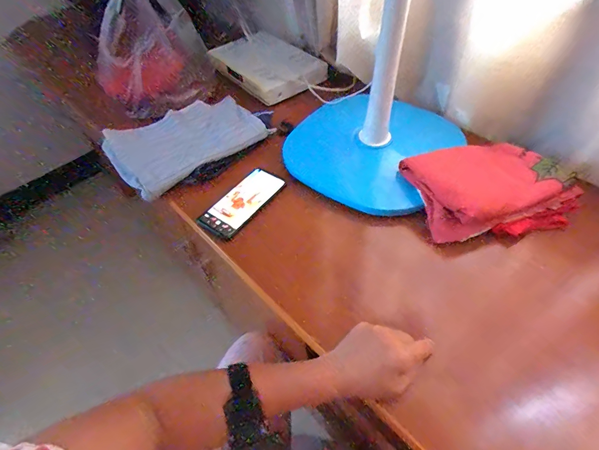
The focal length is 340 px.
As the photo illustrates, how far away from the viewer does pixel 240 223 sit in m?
0.553

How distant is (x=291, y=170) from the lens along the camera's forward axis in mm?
646

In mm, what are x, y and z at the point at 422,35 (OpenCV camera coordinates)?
(238, -366, 649)

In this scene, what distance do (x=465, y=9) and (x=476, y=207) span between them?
1.254ft

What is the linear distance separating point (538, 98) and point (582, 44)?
93 millimetres

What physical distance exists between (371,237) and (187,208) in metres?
0.532

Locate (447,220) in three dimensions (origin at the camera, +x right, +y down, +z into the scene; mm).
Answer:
(221, -7, 504)

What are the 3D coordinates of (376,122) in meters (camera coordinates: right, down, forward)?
(0.136, -0.181, 0.594)

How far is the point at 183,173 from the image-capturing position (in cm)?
61.8

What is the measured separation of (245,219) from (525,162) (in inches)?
18.26

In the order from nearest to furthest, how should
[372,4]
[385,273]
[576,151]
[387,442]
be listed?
[387,442] < [576,151] < [372,4] < [385,273]

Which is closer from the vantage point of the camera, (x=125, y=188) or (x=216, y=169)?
(x=125, y=188)

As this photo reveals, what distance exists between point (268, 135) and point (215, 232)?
254mm

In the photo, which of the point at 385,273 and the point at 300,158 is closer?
the point at 300,158

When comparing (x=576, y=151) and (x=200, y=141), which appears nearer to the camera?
(x=576, y=151)

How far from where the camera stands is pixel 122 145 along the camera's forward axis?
649mm

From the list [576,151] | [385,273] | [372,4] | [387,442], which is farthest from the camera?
[385,273]

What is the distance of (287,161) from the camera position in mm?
645

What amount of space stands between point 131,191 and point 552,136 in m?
0.736

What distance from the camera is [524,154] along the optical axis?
55.5 centimetres

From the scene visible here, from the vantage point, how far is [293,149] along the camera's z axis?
64.5cm

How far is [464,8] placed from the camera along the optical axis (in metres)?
0.606

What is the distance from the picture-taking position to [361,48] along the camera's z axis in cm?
68.5
